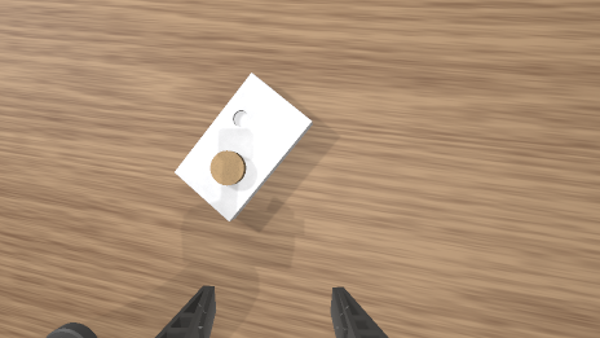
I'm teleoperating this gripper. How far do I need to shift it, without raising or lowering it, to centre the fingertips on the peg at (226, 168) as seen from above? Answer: 4.3 inches.
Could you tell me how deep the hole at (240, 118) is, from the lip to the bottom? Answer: 0.2 inches.
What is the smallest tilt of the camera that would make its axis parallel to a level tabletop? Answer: 86 degrees.
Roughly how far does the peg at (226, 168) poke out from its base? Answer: 0.5 inches.
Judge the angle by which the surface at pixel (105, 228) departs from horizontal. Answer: 0 degrees.
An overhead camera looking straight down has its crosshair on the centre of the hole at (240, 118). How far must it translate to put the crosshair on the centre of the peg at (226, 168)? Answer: 2.5 inches.
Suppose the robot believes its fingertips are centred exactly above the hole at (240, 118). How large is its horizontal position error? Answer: 5.5 inches.
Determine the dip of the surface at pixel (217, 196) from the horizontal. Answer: 0 degrees.
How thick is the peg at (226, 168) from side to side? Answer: 1.7 inches.
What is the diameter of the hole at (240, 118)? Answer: 0.8 inches.
